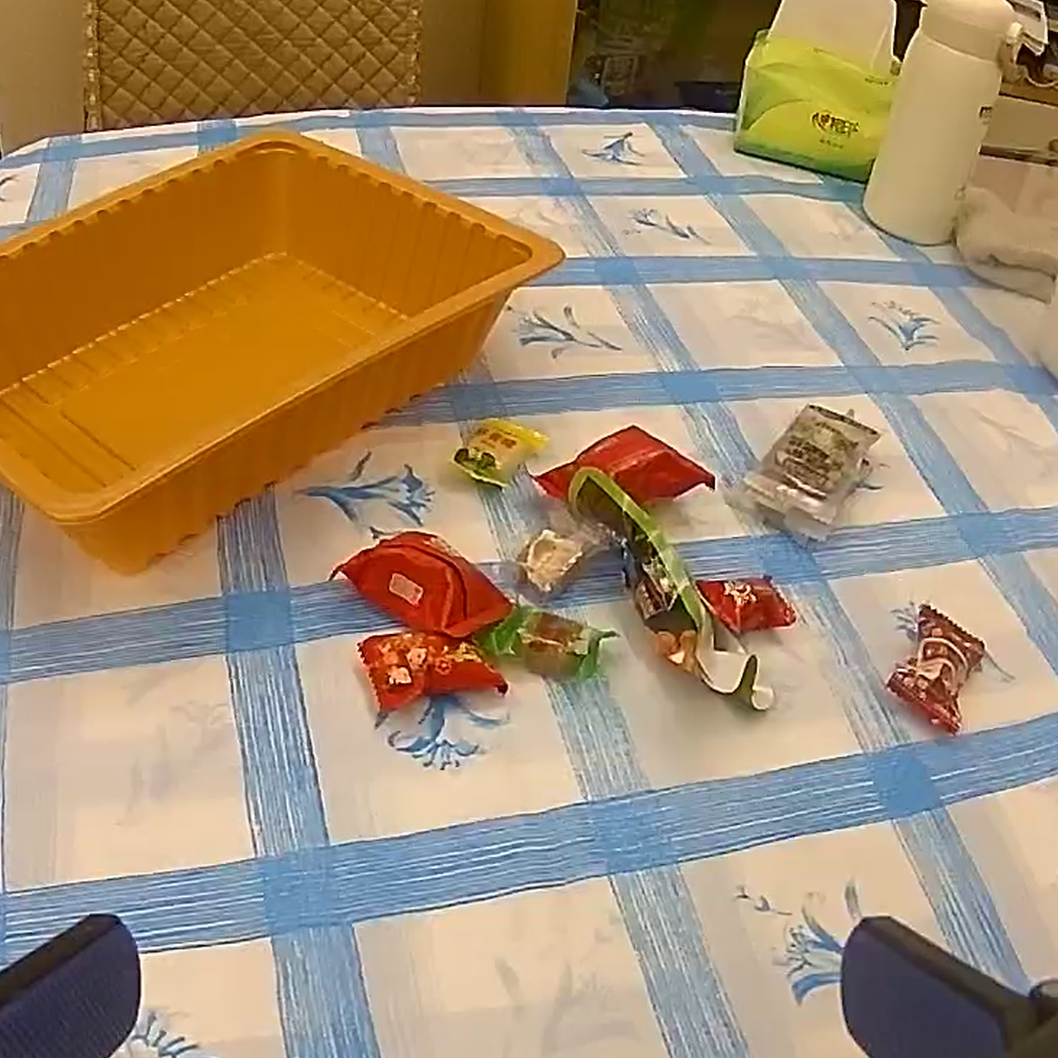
> Holding which one near the lens would let the robot see less of the scene, the orange tray near column 200, row 330 or the red candy near column 417, row 579?
the orange tray
> With only a small cloth at hand, which would be easier to cover completely, the red candy near column 417, row 579 or the orange tray near column 200, row 330?
the red candy
> Imagine wiping the image blank with a sideways stroke beginning at the right border. Does the orange tray near column 200, row 330 vanish ahead of the centre point?
no
